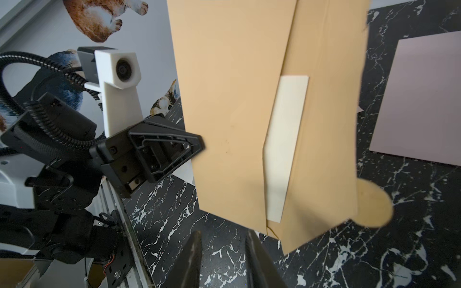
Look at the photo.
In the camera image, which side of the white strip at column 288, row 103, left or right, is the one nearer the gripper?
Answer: left
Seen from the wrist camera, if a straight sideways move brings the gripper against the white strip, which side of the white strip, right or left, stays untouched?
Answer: right
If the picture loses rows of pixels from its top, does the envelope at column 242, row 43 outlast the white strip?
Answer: no
